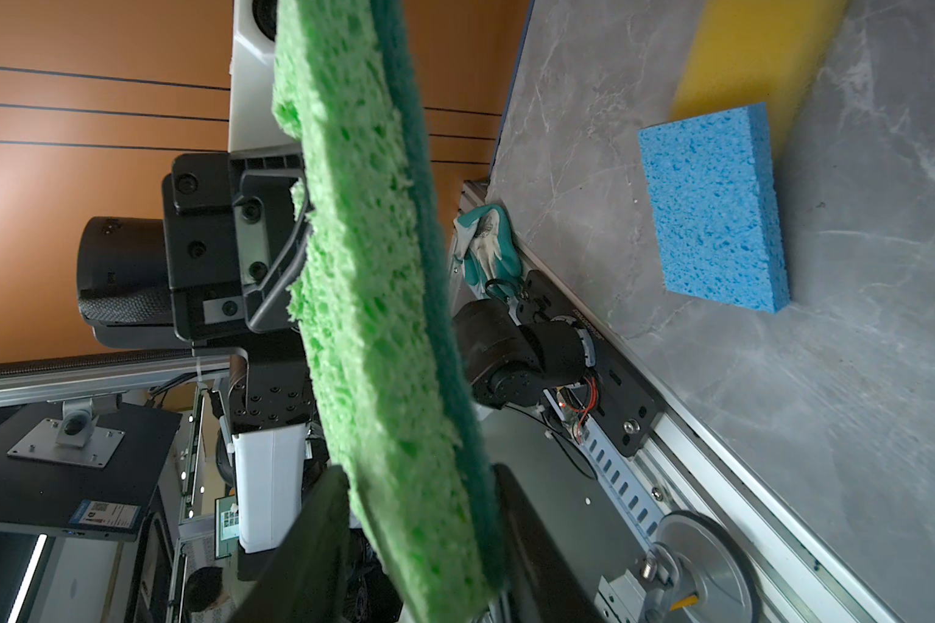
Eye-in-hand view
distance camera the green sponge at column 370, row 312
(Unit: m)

0.067m.

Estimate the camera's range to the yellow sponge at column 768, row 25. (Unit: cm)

24.5cm.

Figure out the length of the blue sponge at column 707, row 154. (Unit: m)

0.119m.

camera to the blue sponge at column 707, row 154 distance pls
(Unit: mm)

261mm.

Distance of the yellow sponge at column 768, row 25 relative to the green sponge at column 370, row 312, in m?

0.314m.

